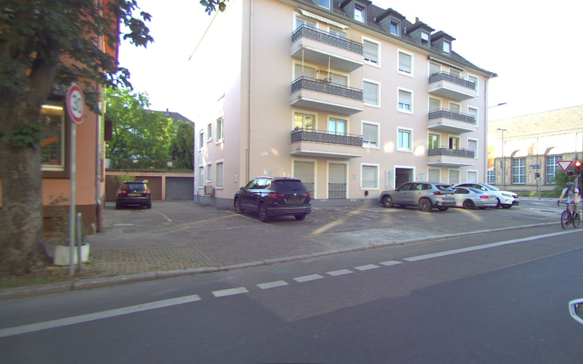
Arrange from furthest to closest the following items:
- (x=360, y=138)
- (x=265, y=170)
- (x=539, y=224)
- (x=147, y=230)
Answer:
(x=360, y=138), (x=265, y=170), (x=539, y=224), (x=147, y=230)

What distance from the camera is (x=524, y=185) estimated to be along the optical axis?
168ft

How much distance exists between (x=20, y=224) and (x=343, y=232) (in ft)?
24.2

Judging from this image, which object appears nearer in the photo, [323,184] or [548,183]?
[323,184]

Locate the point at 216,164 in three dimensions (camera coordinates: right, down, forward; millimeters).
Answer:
(-4908, -1177, 18868)

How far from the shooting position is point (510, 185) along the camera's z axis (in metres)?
53.0

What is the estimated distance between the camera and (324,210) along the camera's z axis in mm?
14546

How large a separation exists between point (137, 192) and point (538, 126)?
202 feet

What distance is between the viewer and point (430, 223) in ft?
38.1

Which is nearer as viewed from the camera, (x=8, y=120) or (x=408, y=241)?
(x=8, y=120)

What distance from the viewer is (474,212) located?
15.6 metres

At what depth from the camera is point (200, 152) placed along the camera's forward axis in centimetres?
2183

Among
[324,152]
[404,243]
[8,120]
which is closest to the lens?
[8,120]

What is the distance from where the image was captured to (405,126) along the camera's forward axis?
21.8 metres

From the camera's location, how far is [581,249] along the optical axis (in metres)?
7.23

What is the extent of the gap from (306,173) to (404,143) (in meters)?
11.2

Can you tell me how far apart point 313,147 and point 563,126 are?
169 ft

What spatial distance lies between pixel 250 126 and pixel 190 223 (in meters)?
7.07

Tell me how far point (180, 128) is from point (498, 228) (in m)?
28.2

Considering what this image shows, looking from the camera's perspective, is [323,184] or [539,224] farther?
[323,184]

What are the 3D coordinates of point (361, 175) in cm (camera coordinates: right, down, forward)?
(448, -56, 1974)

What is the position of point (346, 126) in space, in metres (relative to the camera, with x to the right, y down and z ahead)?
(3.30, -3.52, 18.87)

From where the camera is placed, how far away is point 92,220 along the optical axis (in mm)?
8234
